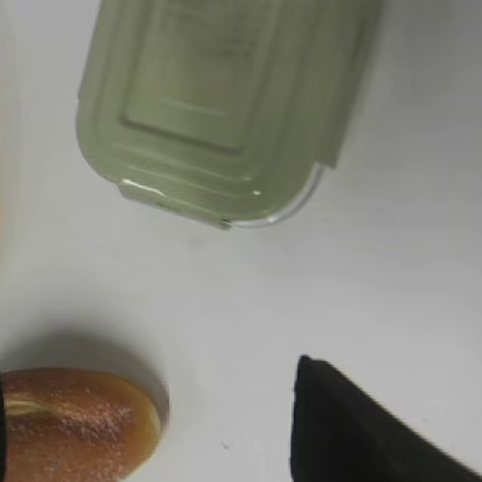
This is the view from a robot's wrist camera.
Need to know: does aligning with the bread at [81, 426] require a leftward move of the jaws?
yes
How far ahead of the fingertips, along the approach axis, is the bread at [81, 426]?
123 mm from the fingertips.
